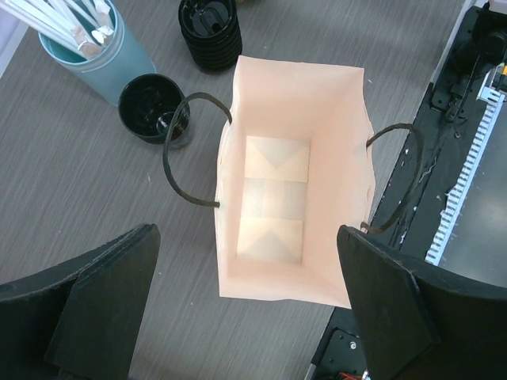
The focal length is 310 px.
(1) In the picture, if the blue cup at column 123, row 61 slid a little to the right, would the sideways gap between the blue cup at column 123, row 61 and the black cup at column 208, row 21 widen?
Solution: no
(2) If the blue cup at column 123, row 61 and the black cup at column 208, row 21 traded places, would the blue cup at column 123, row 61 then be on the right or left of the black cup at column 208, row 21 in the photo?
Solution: right
